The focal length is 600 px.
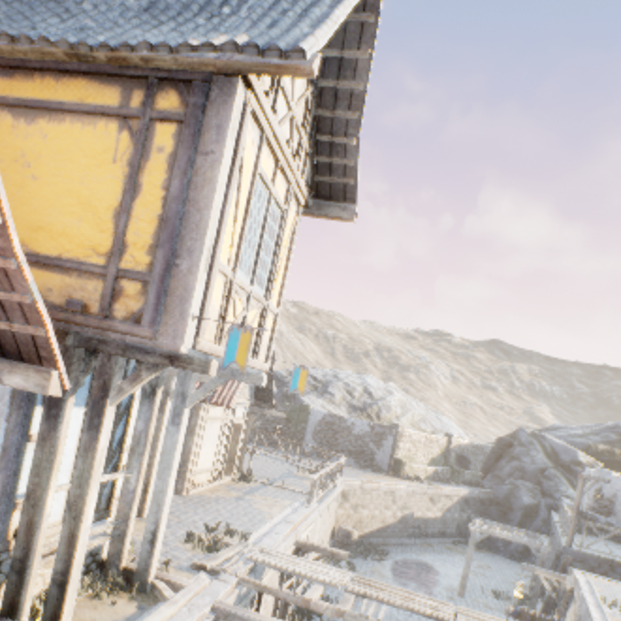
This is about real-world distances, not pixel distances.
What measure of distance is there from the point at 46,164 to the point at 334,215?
5187mm

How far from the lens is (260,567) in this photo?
1216cm

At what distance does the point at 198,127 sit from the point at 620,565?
954 inches

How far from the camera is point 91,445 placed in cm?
703

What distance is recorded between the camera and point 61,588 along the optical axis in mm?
6767

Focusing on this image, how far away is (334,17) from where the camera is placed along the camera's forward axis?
7.27 m

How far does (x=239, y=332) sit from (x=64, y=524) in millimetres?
3299

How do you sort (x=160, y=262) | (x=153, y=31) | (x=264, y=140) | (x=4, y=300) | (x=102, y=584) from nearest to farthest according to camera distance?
(x=4, y=300) → (x=160, y=262) → (x=153, y=31) → (x=264, y=140) → (x=102, y=584)

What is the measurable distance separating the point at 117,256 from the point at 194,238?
2.95ft

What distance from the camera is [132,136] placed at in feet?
22.6

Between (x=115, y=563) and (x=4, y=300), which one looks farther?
(x=115, y=563)

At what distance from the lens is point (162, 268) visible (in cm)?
652

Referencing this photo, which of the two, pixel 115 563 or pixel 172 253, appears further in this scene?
pixel 115 563

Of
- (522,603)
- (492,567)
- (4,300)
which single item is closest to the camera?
(4,300)

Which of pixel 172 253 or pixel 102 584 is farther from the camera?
pixel 102 584

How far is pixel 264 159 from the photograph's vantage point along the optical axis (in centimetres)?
818

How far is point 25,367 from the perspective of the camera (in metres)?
5.45

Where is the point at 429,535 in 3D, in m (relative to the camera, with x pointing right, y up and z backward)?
(6.93, -13.37, -35.07)

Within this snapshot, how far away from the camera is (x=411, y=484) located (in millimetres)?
33455

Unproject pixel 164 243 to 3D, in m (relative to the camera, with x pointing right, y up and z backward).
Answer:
(-1.62, 0.71, -6.57)

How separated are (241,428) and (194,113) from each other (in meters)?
17.1

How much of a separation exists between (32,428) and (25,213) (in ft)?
8.84

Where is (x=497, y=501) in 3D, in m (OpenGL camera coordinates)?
(11.78, -12.33, -38.58)
